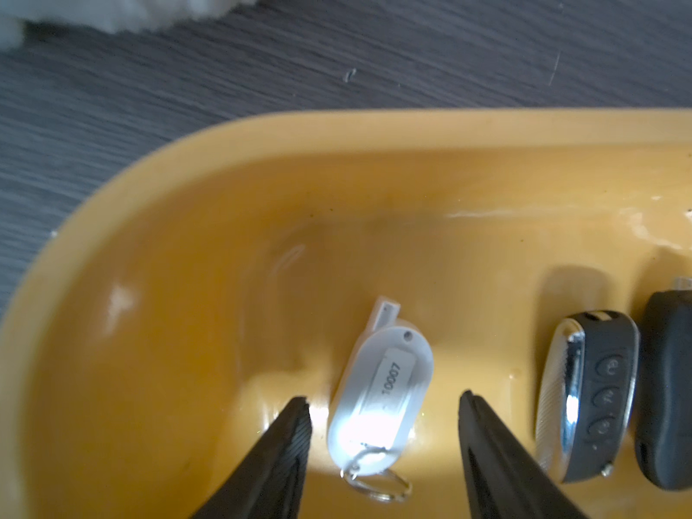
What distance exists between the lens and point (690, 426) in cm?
9.6

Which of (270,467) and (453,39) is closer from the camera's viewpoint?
(270,467)

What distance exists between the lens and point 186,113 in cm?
10.4

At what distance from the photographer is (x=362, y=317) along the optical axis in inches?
4.02

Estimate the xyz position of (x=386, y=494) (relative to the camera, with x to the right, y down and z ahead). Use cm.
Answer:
(1.5, 8.1, 10.8)

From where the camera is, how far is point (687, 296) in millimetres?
92

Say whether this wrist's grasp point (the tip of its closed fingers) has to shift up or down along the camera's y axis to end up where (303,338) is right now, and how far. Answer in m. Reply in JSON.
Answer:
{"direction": "up", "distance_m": 0.023}

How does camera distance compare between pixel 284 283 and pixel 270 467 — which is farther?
pixel 284 283

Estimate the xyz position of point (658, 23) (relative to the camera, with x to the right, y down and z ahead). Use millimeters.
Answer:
(129, -91, 102)

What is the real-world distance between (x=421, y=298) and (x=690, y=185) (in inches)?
4.11

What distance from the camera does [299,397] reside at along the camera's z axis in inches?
3.82

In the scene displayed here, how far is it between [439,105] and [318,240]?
2.60 inches

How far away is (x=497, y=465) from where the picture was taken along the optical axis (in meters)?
0.07

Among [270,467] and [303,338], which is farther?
[303,338]

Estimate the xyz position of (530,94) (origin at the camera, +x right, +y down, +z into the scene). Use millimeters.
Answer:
(73, -61, 105)

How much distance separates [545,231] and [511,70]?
6.0cm

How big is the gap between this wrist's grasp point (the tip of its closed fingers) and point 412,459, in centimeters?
3.1

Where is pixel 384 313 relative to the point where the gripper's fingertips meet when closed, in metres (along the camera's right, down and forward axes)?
(0.001, -0.031, 0.001)

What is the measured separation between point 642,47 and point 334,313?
0.16 metres

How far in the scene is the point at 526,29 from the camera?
102 mm

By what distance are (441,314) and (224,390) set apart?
0.249 ft

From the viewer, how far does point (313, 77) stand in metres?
0.10

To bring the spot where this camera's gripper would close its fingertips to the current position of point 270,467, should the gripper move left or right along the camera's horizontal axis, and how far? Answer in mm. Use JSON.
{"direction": "left", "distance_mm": 29}

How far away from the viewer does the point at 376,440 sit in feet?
0.31

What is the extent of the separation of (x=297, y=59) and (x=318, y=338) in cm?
9.1
